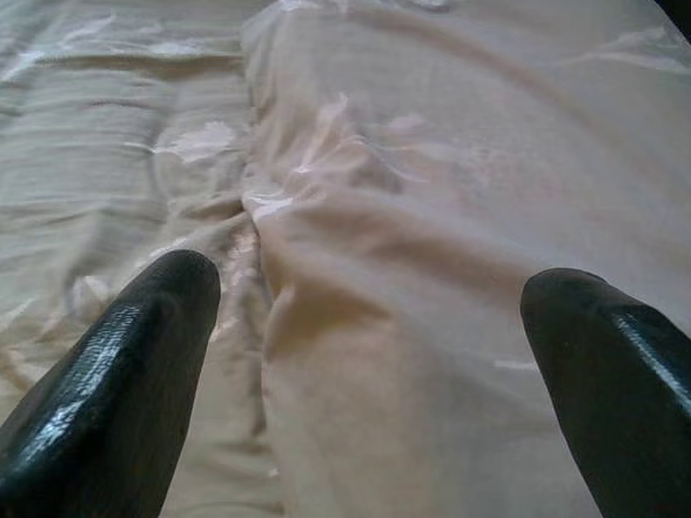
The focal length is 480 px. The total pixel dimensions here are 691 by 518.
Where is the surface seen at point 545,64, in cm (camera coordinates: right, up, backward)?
(16.1, 15.7, -37.7)

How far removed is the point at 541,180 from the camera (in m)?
0.300

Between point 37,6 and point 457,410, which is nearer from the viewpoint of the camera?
point 457,410

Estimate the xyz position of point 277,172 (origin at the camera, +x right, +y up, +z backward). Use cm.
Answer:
(-5.0, 6.4, -34.6)

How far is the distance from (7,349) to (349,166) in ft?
0.837

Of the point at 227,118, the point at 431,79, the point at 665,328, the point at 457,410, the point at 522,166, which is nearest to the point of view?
the point at 665,328

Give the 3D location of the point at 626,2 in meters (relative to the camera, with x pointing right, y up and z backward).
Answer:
(0.248, 0.226, -0.413)

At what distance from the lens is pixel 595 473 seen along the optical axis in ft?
0.260

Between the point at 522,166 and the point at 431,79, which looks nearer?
the point at 522,166

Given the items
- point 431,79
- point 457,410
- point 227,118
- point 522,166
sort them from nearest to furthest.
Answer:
point 457,410
point 522,166
point 431,79
point 227,118

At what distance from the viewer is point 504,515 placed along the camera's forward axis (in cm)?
18.2

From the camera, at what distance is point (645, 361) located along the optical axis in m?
0.066

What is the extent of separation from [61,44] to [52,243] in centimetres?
28.4

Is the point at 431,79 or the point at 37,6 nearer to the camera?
the point at 431,79

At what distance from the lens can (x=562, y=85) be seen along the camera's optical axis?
0.361 meters

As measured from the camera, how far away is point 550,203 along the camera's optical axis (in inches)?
11.29

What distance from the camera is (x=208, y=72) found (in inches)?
20.09

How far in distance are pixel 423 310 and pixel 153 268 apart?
0.543 feet

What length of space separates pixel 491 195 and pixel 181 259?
234 mm

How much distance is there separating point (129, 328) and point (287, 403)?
0.203 meters

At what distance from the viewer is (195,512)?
265 millimetres

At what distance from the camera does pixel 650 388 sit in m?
0.065

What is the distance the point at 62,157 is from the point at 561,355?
45.4 centimetres
